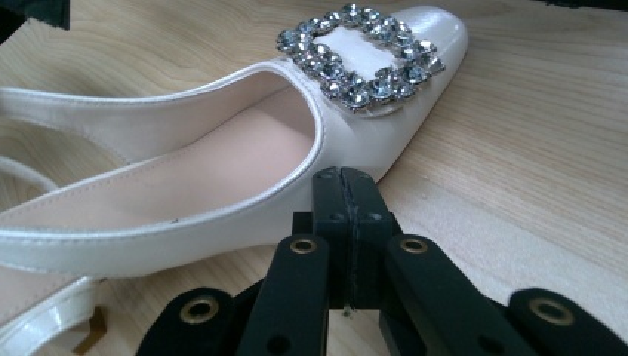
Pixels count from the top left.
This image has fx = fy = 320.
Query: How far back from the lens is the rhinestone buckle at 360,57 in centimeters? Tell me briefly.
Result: 9.5 centimetres from the camera.
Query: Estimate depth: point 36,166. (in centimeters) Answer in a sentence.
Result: It's 22.6 centimetres away.
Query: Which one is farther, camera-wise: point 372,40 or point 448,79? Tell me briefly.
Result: point 448,79
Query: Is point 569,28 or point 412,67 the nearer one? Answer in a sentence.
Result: It looks like point 412,67 is nearer.
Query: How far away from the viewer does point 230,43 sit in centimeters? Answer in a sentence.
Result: The depth is 21.0 centimetres.
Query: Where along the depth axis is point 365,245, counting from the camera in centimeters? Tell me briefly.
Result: Looks like 7.4 centimetres.
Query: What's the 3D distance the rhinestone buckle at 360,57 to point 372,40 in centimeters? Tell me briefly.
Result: Roughly 0.8 centimetres in a straight line.
